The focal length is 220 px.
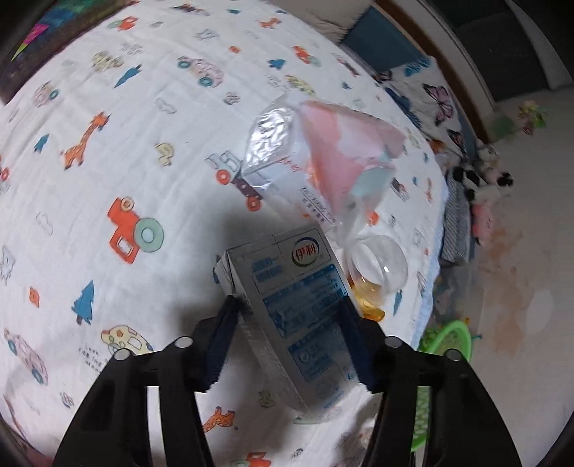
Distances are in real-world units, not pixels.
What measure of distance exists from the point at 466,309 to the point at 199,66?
91.1 centimetres

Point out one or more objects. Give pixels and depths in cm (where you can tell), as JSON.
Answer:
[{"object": "clear plastic bag", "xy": [322, 154]}, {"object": "small clear plastic cup", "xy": [380, 266]}, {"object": "grey-and-blue milk carton", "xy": [287, 305], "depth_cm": 11.1}]

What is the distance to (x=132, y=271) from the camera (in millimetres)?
114

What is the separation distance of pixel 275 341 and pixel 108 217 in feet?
0.419

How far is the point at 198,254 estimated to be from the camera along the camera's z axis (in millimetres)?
137

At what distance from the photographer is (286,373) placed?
0.099 meters

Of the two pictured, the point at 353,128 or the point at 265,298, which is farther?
the point at 353,128

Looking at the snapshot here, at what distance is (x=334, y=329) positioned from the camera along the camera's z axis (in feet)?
0.384

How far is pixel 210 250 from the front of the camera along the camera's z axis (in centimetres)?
14.1

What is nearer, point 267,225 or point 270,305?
point 270,305

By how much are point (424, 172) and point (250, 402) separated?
41.3cm

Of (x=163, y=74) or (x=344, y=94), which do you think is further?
(x=344, y=94)

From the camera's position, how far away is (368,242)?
0.208 metres

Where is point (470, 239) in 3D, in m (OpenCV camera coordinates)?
(0.901, -0.026, 0.802)

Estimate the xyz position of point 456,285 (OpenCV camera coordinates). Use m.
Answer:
(0.651, 0.155, 0.650)

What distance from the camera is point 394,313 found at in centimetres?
23.3

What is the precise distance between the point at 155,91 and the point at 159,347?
7.65 inches

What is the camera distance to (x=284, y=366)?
0.327ft
